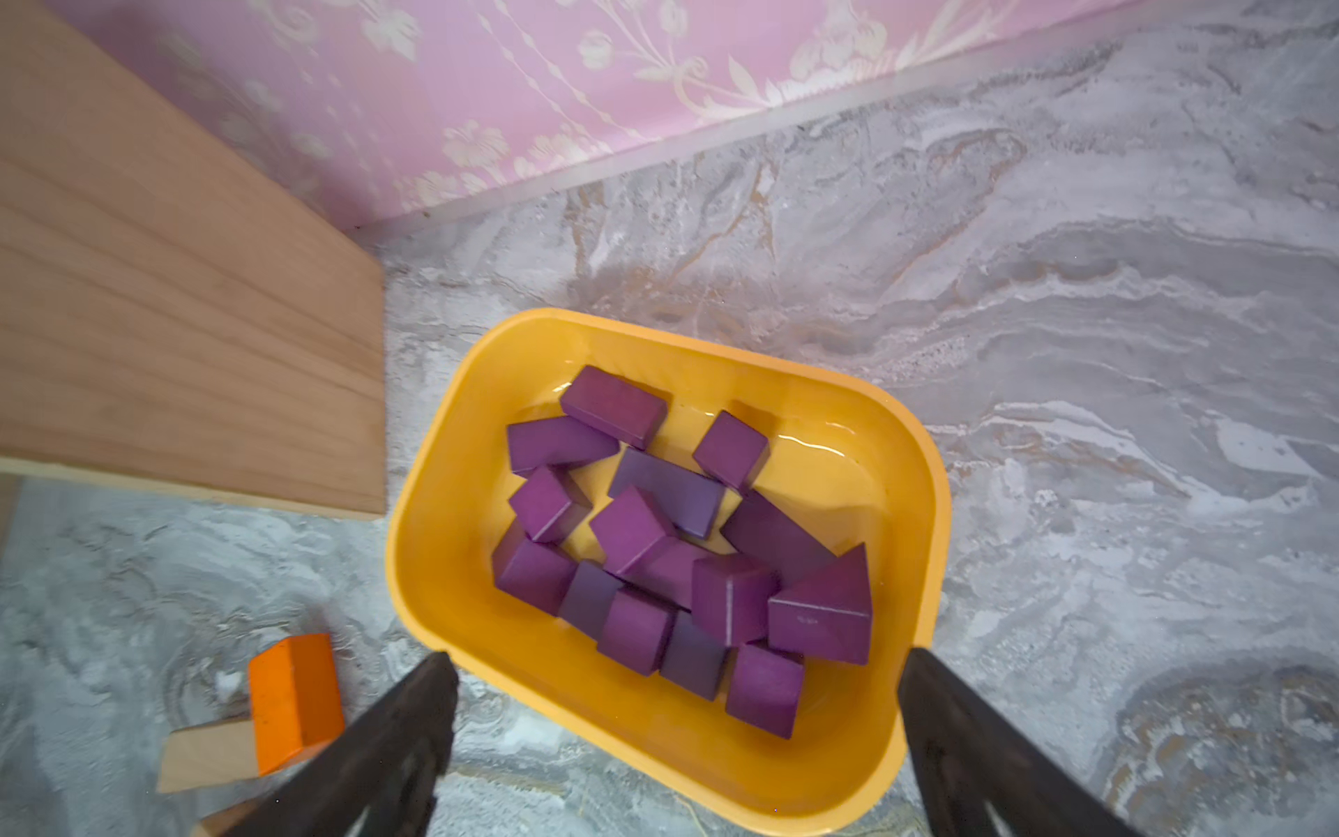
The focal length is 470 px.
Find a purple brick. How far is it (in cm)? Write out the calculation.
Pixel: (607, 402)
Endpoints: (570, 385), (658, 428)
Span in the image = sqrt((658 - 570)^2 + (428 - 385)^2) = 98 px
Real span: about 6.0 cm
Depth = focal length * real span / span in the image = 470 * 6.0 / 98 = 28.8 cm
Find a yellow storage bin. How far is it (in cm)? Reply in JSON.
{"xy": [853, 475], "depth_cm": 24.9}
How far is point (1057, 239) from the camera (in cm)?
26.6
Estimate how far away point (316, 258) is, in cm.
32.4
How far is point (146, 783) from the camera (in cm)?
30.4
